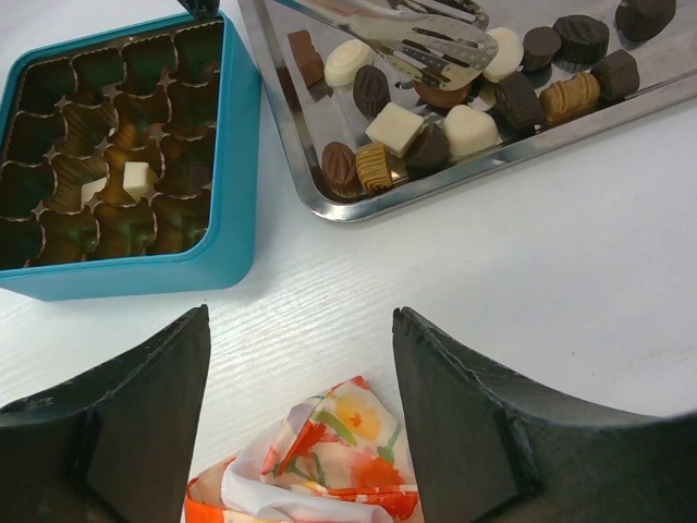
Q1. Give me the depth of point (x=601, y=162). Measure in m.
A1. 0.290 m.

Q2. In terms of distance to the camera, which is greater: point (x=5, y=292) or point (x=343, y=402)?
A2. Point (x=5, y=292).

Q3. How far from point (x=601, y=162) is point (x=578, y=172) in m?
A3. 0.014 m.

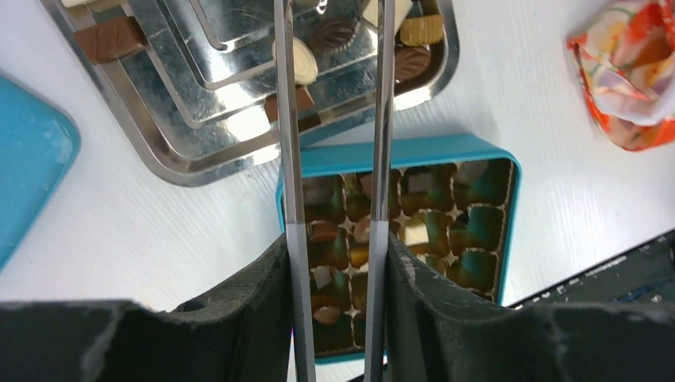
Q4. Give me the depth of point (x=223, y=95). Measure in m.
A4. 0.262 m.

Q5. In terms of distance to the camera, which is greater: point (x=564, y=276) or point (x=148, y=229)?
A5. Point (x=564, y=276).

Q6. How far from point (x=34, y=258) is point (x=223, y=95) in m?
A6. 0.221 m.

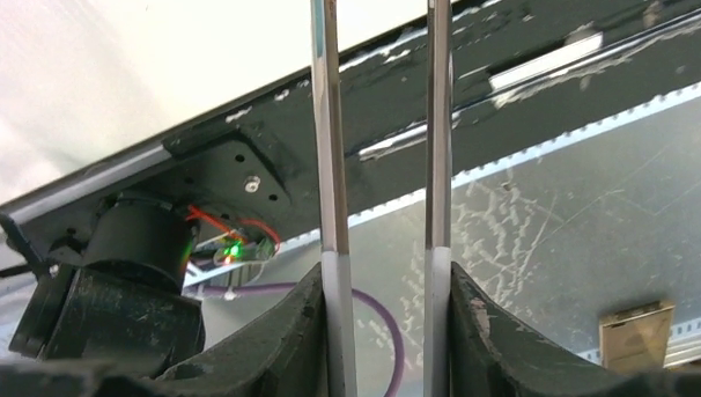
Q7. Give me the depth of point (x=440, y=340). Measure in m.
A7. 0.111 m.

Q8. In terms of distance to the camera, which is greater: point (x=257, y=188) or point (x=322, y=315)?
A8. Point (x=257, y=188).

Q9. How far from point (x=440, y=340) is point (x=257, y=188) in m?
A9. 0.260 m.

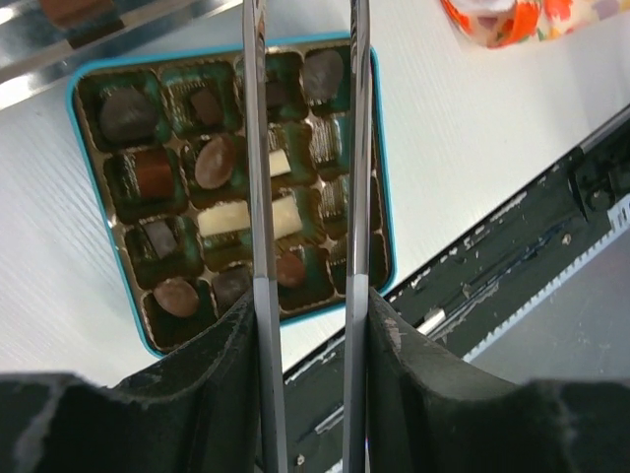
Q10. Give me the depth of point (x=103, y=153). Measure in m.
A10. 0.237 m.

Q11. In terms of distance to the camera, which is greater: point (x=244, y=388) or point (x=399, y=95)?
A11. Point (x=399, y=95).

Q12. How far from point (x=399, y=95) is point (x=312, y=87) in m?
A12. 0.096 m.

